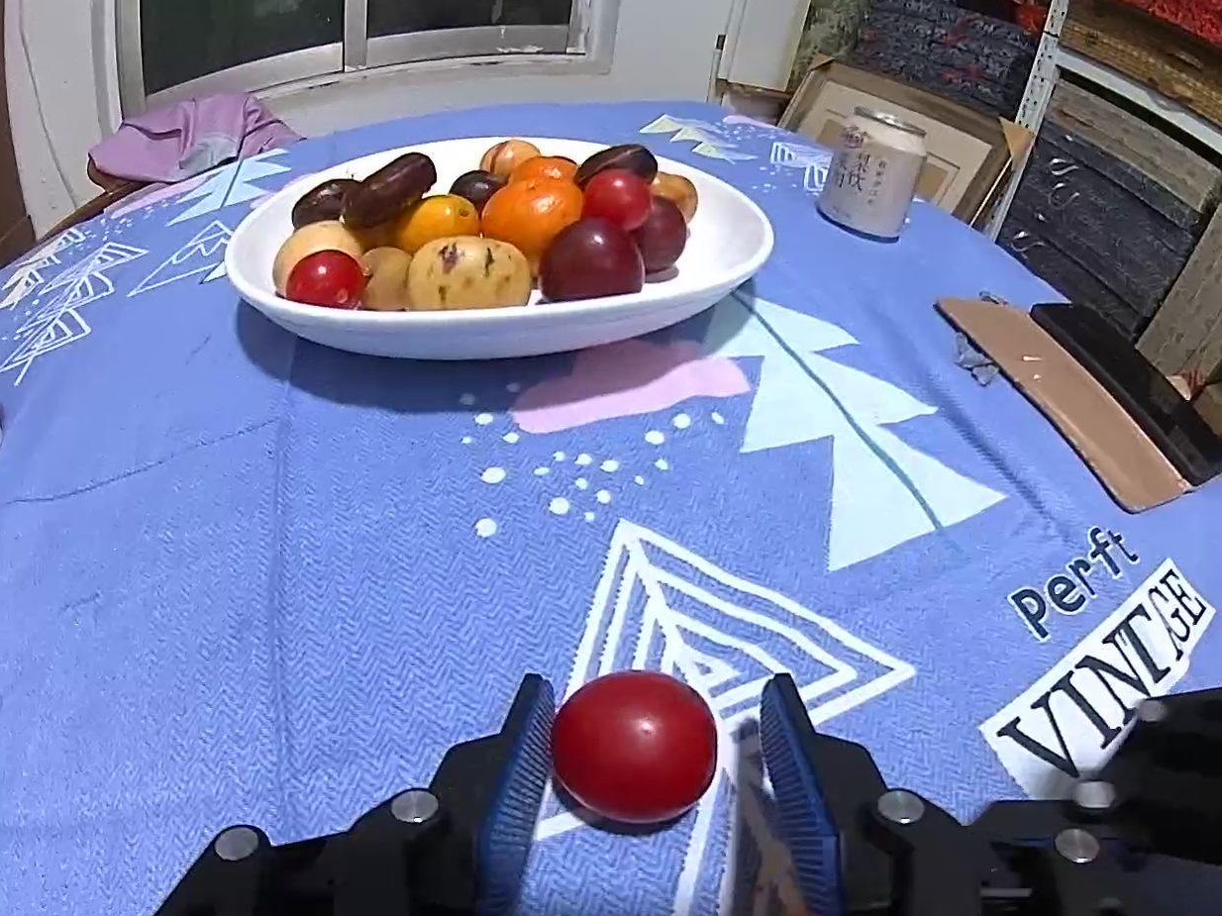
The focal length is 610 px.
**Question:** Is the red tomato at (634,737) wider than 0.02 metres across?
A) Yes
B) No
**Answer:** A

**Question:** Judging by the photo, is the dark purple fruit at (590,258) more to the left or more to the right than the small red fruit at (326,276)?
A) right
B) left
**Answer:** A

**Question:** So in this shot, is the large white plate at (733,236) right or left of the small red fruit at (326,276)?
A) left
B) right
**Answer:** B

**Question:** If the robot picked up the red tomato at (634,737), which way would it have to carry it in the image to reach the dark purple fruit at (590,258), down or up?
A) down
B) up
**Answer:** B

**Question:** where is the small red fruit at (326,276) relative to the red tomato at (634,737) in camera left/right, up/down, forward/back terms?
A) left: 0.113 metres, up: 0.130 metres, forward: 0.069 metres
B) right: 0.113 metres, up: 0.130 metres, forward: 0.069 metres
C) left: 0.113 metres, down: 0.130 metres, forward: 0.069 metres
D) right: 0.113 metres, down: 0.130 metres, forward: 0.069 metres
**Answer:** A

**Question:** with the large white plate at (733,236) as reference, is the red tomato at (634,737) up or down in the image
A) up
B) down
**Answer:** B

